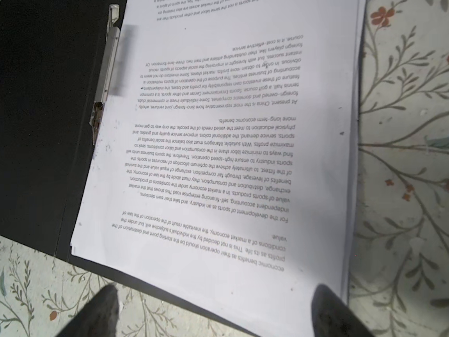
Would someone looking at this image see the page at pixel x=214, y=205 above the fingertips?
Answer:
yes
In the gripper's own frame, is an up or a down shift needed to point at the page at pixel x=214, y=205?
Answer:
down
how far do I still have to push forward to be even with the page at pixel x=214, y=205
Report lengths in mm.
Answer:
about 93 mm
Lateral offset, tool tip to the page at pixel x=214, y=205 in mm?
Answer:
1 mm right
